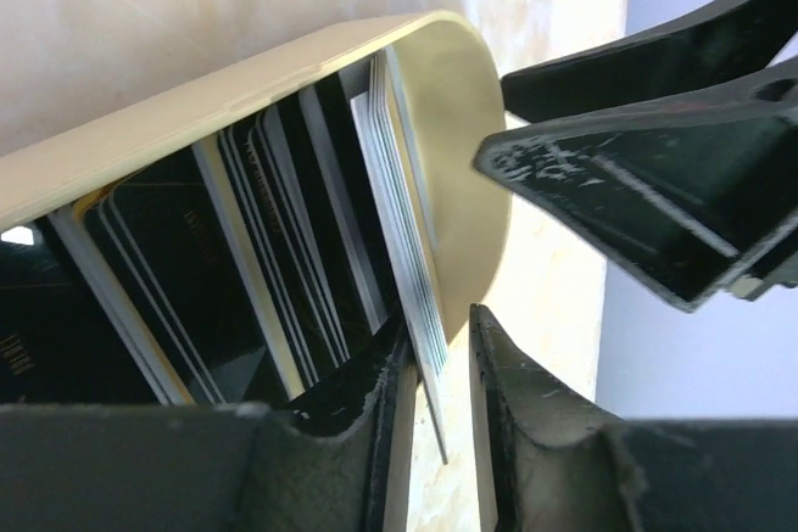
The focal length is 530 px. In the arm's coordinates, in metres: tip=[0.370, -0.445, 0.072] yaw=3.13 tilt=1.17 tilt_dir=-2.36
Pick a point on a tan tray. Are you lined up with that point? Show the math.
Tan tray: pixel (9, 191)
Going straight down, the gripper lands at: (365, 302)
Offset right in the image ~ -0.089 m
Offset up in the image ~ 0.038 m
Image right, in the arm's axes = (cos(yaw), sin(yaw)) = (cos(3.13), sin(3.13)) = (-1.000, 0.012)
Image up, in the arm's axes = (-sin(yaw), cos(yaw)) = (-0.012, -1.000)
Move = offset right * image right + offset up * image up = -0.089 * (-1.000, 0.012) + 0.038 * (-0.012, -1.000) = (0.089, -0.039) m
Target = tip + move = (0.370, -0.445) + (0.089, -0.039) = (0.459, -0.484) m
Distance to move = sqrt(0.089**2 + (-0.039)**2) = 0.097 m
Lined up (within 0.02 m)? 0.097 >= 0.02, so no
